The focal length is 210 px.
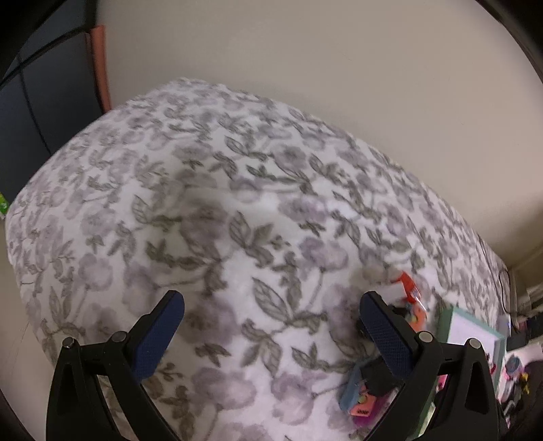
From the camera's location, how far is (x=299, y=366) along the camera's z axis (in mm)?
185

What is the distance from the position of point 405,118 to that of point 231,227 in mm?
435

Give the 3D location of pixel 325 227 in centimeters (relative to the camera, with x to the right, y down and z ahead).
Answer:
(7.5, -0.8, 27.8)

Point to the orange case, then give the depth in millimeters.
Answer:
[419,319], 207 millimeters

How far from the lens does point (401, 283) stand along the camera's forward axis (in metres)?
0.202

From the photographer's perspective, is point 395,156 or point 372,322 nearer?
point 372,322

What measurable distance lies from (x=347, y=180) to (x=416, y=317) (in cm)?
24.5

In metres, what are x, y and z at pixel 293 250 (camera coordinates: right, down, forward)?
(0.027, 0.021, 0.253)

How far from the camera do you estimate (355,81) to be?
0.347 metres

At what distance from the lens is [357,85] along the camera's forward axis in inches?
13.77

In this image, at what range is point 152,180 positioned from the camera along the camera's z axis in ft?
0.895

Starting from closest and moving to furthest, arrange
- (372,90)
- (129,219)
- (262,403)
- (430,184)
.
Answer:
1. (262,403)
2. (129,219)
3. (372,90)
4. (430,184)

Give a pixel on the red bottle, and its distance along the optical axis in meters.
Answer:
[409,285], 0.230 meters

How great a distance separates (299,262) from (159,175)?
24.3 centimetres

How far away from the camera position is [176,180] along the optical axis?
279 mm

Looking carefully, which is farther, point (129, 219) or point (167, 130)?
point (167, 130)

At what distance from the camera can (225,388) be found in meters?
0.161

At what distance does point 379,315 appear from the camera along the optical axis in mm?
84

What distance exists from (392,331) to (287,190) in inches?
9.96
